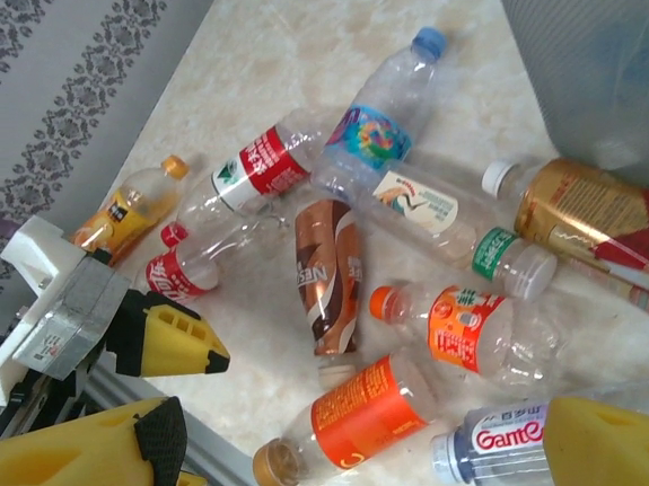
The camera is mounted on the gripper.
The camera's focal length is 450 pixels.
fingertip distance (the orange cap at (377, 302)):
11 inches
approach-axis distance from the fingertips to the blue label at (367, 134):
13 inches
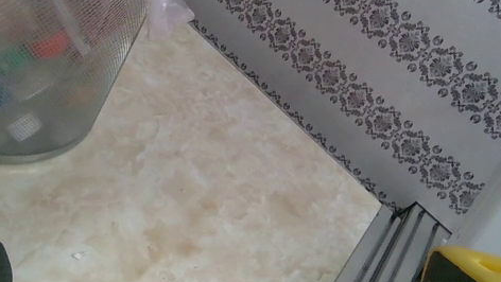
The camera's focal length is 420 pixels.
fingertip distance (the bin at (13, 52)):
12 inches
